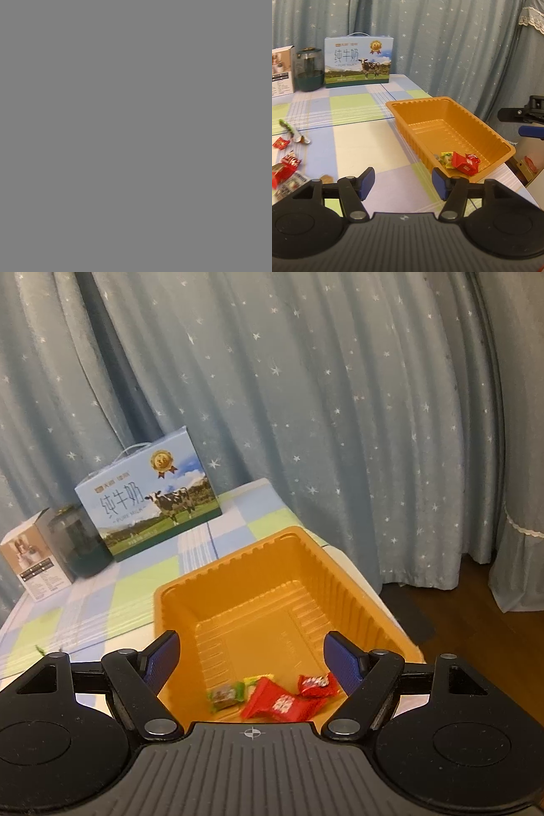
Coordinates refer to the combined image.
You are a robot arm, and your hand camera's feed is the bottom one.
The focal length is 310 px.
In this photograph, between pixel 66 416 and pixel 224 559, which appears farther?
pixel 66 416

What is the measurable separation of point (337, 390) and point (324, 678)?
85.3 cm

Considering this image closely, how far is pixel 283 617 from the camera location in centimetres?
38.4

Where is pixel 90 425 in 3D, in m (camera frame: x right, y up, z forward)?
(-0.447, 0.305, 0.650)

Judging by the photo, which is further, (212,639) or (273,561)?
(273,561)

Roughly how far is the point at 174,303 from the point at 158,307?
0.146ft

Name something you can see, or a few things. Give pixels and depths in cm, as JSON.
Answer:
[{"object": "red candy", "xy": [280, 702], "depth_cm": 25.1}]

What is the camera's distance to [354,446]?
0.970 metres

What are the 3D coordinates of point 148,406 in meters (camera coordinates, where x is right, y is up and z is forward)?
(-0.325, 0.376, 0.742)

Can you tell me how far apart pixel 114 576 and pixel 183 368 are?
55.1cm

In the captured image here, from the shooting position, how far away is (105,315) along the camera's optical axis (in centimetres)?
58.5

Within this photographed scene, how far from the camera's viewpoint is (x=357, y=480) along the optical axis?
40.49 inches

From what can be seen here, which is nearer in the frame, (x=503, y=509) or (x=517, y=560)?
(x=517, y=560)

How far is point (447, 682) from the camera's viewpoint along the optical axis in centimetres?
6.8

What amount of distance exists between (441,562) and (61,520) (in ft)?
4.323

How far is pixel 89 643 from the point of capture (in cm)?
44.5

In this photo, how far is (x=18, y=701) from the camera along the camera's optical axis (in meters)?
0.048

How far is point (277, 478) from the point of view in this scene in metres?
0.907
